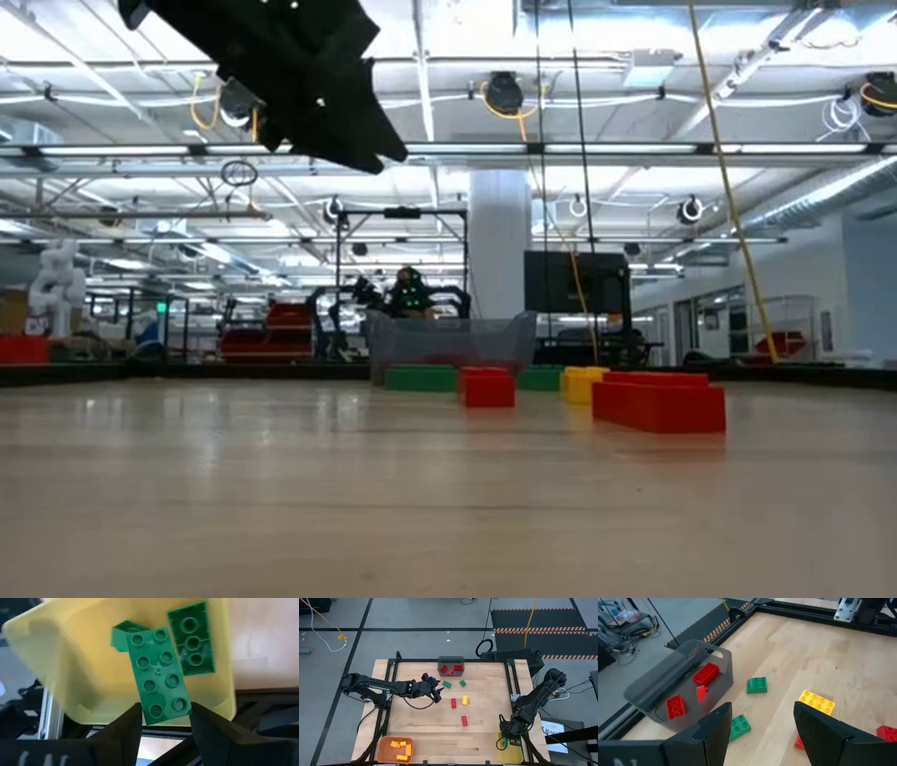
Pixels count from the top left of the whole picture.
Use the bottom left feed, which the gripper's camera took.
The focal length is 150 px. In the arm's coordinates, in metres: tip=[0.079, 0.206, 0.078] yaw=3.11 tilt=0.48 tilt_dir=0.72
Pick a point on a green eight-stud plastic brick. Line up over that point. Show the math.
Green eight-stud plastic brick: at (156, 672)
Spot straight below the gripper: (165, 708)
Offset right in the image ≈ -0.010 m
Offset up in the image ≈ 0.024 m
Image right, in the arm's axes = (cos(yaw), sin(yaw)) = (cos(3.11), sin(3.11)) = (-1.000, 0.032)
Image up, in the arm's axes = (-sin(yaw), cos(yaw)) = (-0.032, -1.000)
Move = offset right × image right + offset up × image up = -0.010 × (-1.000, 0.032) + 0.024 × (-0.032, -1.000) = (0.009, -0.024) m
Target = tip + move = (0.079, 0.206) + (0.009, -0.024) = (0.088, 0.182) m
Distance to move = √(0.009² + (-0.024)²) = 0.026 m
Lined up before moving (within 0.02 m)? 0.026 ≥ 0.02, so no
